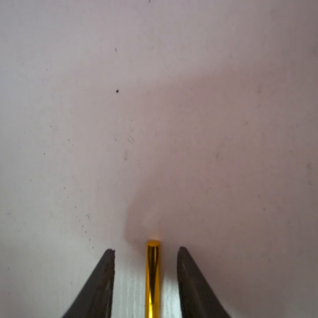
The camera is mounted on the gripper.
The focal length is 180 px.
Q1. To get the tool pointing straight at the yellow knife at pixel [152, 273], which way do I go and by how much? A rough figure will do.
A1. To face the yellow knife at pixel [152, 273] head-on, the hand should translate 3 mm right and 14 mm down.

